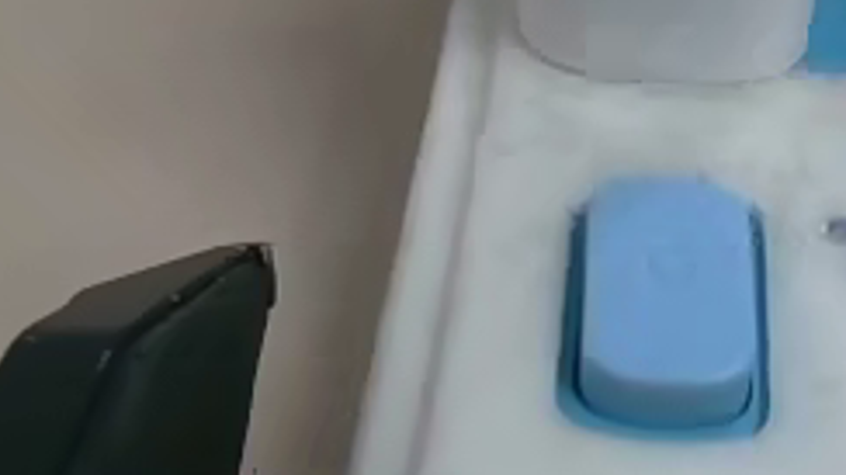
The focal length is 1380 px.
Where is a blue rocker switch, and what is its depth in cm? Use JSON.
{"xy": [667, 258], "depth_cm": 9.0}
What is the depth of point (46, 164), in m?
0.136
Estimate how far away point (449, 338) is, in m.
0.088
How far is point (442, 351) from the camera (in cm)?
8.8
